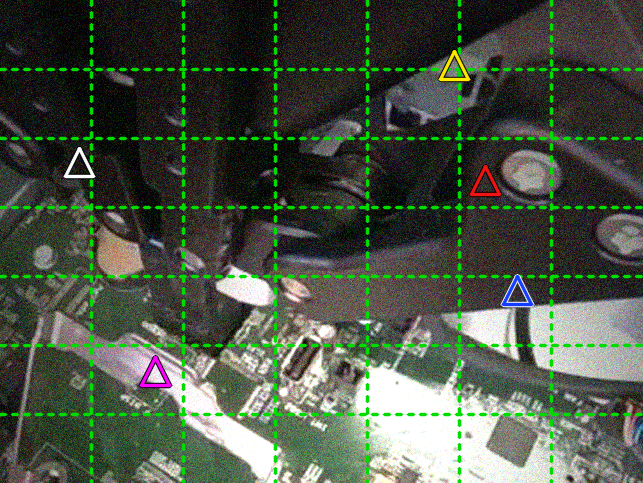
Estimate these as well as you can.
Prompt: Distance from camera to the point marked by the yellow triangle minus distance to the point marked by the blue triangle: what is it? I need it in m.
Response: Approximately 0.057 metres

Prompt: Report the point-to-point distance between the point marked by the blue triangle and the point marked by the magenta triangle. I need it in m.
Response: Approximately 0.077 metres

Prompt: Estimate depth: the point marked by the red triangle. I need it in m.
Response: Approximately 0.077 metres

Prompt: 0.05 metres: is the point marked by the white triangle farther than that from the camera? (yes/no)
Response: Yes

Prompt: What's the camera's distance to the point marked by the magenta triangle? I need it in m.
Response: Approximately 0.138 metres

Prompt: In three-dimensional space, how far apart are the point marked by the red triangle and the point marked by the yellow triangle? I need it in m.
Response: Approximately 0.078 metres

